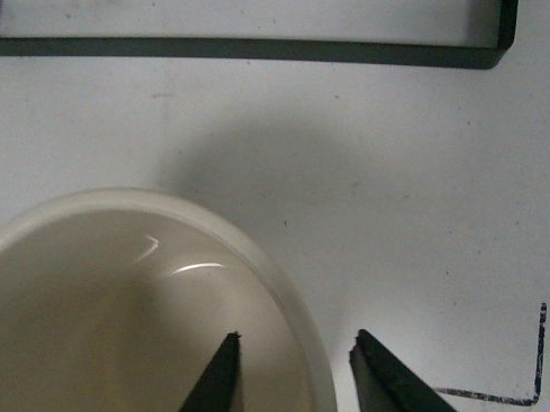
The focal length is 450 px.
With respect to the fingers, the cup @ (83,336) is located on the left.
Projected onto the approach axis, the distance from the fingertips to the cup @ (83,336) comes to 3.6 cm.
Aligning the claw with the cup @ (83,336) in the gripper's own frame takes 6.0 cm to the left and 3.2 cm down.
